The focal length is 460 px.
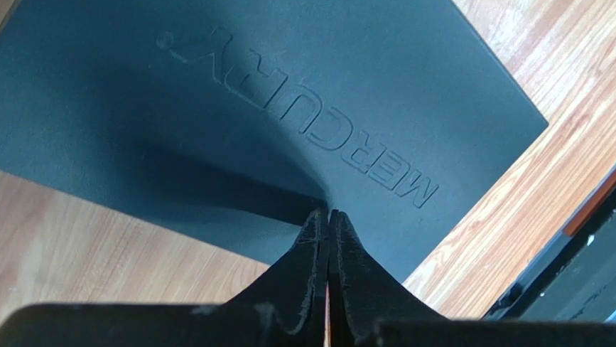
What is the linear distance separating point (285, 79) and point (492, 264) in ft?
0.65

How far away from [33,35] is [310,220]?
8.0cm

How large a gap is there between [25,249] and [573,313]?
35.4 centimetres

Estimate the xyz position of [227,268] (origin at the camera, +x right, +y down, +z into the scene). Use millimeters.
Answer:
(-32, 37, 183)

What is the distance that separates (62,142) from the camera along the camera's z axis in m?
0.11

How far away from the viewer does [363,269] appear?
97 mm

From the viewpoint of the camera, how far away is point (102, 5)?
95 millimetres

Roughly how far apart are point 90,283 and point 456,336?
15.8 cm

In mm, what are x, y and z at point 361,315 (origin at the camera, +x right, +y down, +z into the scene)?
(8, 22, 73)

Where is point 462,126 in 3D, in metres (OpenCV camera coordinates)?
(0.052, -0.016, 0.153)

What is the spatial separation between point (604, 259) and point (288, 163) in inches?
11.14

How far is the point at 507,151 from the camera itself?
169 mm

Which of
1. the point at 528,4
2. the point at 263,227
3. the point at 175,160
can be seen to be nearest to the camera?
the point at 175,160

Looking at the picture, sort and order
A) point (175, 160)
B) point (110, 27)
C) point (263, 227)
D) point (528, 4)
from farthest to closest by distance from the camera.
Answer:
1. point (528, 4)
2. point (263, 227)
3. point (175, 160)
4. point (110, 27)

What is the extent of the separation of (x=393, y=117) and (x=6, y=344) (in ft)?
0.40

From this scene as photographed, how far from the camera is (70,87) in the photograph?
10.1cm

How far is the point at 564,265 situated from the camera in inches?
11.79

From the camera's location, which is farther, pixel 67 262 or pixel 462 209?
pixel 462 209

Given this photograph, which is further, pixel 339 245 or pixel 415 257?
pixel 415 257

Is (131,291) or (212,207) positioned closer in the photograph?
(212,207)

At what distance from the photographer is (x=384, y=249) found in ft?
0.57

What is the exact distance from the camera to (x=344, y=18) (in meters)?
0.12

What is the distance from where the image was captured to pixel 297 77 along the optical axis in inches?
4.76
